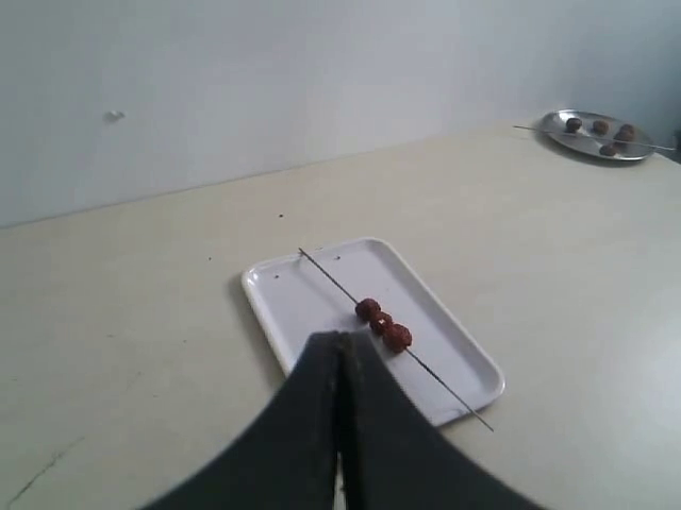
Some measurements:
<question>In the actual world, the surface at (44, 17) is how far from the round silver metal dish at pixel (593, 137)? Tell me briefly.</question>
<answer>Roughly 874 mm in a straight line.</answer>
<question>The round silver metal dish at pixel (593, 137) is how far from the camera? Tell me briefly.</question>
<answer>About 963 mm.</answer>
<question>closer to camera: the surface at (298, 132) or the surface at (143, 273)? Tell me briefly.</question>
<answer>I'd say the surface at (143, 273).</answer>
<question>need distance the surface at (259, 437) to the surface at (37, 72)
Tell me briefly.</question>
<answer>Looks like 605 mm.</answer>
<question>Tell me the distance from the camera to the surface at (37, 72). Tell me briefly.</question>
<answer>Its depth is about 559 mm.</answer>
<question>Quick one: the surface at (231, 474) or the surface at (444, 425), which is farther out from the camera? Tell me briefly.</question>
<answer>That would be the surface at (444, 425).</answer>
